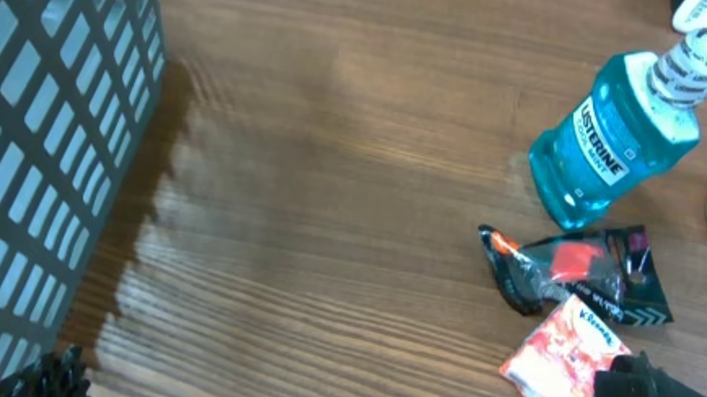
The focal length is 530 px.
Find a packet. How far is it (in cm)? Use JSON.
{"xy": [593, 262], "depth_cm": 38.0}
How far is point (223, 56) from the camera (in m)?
0.46
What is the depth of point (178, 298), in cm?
37.2
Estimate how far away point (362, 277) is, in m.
0.39
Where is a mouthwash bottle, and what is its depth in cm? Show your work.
Location: (623, 139)
Edges: (595, 82), (675, 161)
Span in pixels = √((675 - 595)² + (161 - 82)²) = 112 px
Real span ≈ 6.6 cm
Distance from the camera = focal length × real span / span in pixels = 530 × 6.6 / 112 = 31.2 cm
